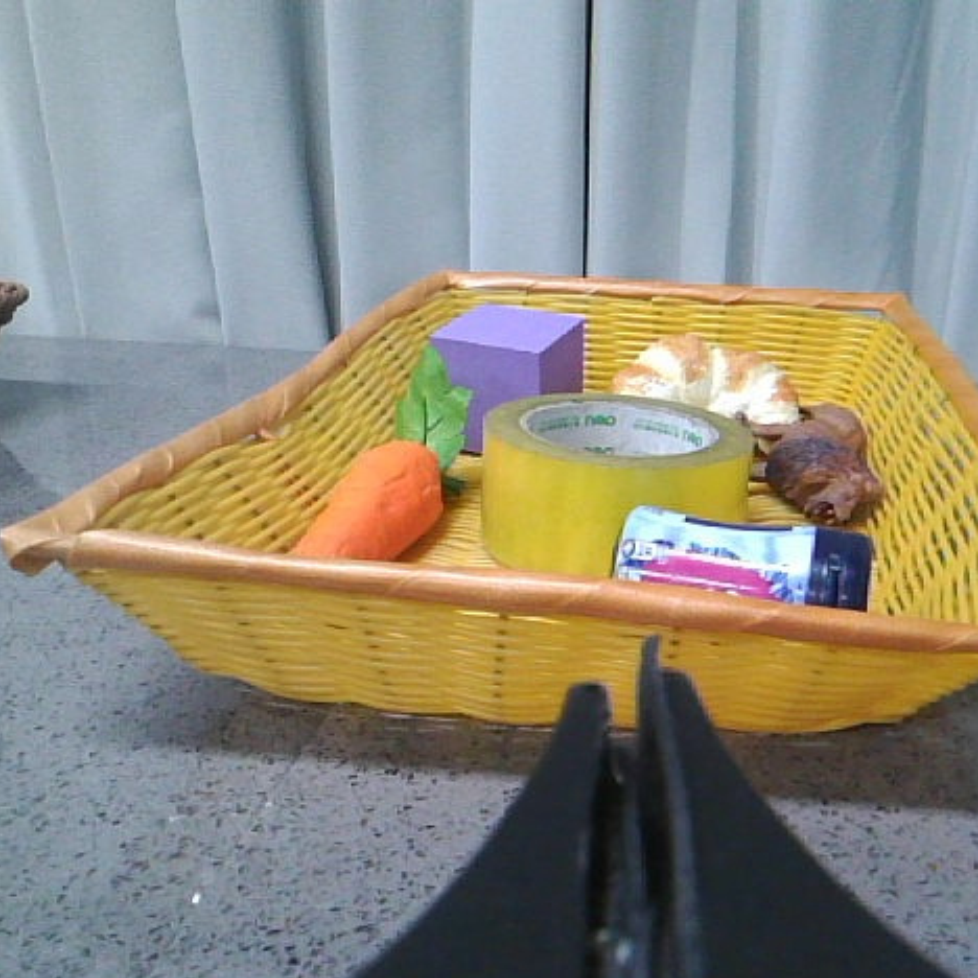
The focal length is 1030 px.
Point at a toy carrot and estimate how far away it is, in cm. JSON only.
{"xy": [383, 502], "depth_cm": 39.3}
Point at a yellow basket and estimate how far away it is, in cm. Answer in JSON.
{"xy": [132, 544], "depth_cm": 26.9}
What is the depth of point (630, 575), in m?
0.315
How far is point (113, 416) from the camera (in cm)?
62.0
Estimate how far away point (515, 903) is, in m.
0.072
